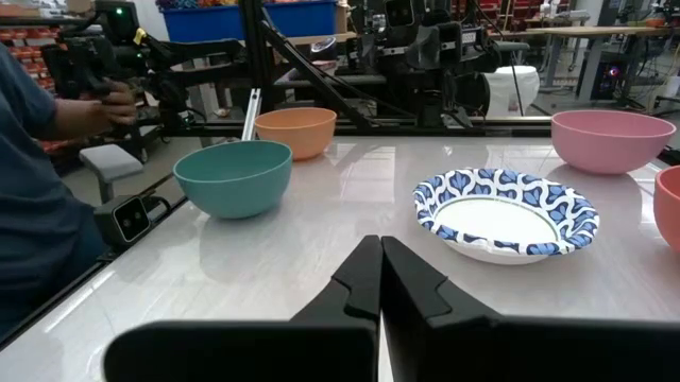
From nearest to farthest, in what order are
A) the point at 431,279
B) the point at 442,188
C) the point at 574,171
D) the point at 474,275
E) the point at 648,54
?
the point at 431,279
the point at 474,275
the point at 442,188
the point at 574,171
the point at 648,54

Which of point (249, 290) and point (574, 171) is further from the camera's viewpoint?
point (574, 171)

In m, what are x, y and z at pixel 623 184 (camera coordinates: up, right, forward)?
(0.015, 0.413, 0.499)

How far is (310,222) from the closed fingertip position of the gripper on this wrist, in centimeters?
34.9

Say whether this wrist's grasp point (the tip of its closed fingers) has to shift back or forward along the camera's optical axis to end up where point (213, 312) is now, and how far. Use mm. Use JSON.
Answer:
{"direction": "forward", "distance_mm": 203}

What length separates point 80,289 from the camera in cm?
35.2

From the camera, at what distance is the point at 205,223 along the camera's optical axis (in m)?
0.464

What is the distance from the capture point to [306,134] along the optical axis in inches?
23.90

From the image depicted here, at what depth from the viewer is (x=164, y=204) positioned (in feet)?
1.588

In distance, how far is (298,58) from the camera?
0.739 m

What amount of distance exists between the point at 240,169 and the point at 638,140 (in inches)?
22.12

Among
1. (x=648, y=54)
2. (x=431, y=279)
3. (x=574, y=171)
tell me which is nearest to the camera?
(x=431, y=279)

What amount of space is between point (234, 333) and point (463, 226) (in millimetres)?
383

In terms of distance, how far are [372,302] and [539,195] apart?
16.05 inches

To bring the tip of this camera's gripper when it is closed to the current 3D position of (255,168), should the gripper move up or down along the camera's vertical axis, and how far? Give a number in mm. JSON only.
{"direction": "up", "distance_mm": 59}

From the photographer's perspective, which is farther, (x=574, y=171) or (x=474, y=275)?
(x=574, y=171)

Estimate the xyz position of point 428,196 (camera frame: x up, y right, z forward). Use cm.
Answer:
(-0.3, 10.3, 41.0)

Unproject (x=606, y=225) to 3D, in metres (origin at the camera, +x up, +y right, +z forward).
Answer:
(-0.038, 0.313, 0.402)

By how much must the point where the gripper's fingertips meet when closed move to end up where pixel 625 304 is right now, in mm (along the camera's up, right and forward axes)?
(-75, 230, 179)

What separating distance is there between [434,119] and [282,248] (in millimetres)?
490

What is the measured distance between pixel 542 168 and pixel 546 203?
8.24 inches

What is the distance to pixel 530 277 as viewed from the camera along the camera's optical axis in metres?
0.326

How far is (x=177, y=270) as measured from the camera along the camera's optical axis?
375 millimetres

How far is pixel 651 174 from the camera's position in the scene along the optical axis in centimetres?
51.9

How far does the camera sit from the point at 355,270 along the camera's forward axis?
0.259 ft

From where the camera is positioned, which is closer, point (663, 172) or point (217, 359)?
point (217, 359)

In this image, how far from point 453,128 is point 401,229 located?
0.403 metres
